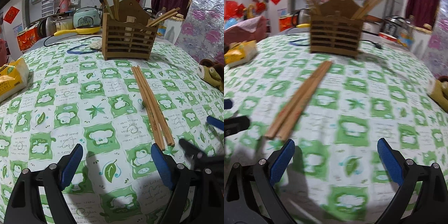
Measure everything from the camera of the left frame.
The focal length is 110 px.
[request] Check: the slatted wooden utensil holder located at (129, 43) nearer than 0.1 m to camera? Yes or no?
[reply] No.
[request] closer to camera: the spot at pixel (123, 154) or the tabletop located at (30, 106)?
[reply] The spot at pixel (123, 154).
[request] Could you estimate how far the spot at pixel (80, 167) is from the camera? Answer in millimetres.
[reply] 116 mm.
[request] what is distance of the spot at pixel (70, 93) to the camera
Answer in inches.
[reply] 7.4 in.
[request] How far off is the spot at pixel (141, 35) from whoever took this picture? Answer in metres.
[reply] 0.229 m.
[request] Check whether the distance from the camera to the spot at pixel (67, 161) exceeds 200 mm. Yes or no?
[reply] No.
